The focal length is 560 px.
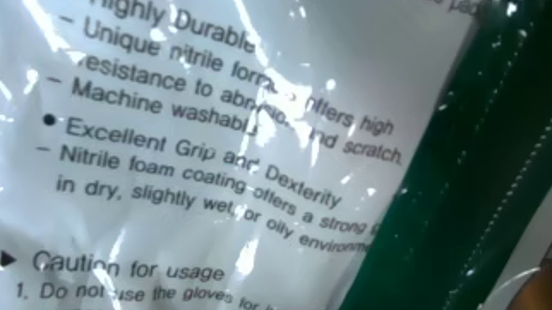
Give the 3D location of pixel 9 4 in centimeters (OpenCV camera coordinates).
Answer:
(-3.1, -1.8, 7.5)

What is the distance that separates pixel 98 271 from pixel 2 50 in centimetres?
3.2

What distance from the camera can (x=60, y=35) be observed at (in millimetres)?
75

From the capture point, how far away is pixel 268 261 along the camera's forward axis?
8.6cm

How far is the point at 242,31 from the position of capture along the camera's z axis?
7.4 cm

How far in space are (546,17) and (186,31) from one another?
0.049 meters

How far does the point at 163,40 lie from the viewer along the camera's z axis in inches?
2.95

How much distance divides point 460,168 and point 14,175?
6.3 cm

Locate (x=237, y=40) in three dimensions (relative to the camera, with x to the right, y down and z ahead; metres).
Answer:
(-0.005, -0.015, 0.075)

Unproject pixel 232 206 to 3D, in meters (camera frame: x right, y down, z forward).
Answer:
(-0.006, 0.008, 0.084)

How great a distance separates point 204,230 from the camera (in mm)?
85

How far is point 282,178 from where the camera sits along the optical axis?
3.20 inches

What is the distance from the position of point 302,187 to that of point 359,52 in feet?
0.069

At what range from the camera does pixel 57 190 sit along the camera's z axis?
0.082 meters

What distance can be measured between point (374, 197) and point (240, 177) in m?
0.020

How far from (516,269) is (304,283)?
3.6 cm

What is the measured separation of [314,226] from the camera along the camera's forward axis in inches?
3.31

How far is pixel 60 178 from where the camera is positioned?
0.269ft
